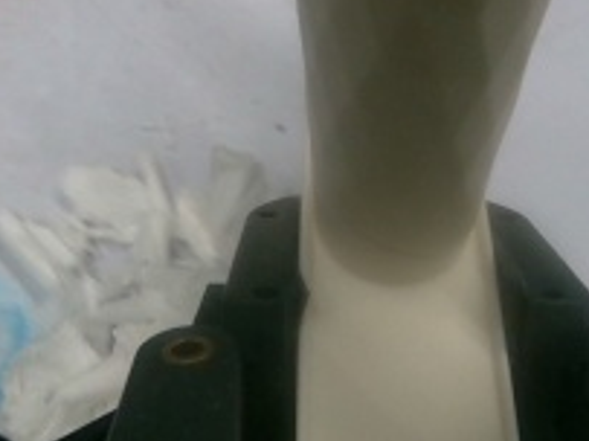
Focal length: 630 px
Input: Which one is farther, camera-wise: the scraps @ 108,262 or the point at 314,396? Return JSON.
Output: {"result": "scraps @ 108,262"}
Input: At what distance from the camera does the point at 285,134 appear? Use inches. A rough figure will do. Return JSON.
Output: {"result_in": 8}
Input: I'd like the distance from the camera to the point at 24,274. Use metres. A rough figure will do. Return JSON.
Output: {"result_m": 0.16}
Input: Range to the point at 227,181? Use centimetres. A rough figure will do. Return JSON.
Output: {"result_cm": 19}
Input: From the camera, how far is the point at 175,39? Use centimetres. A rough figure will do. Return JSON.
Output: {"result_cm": 22}
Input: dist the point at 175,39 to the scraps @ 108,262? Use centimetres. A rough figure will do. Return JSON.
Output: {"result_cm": 9}
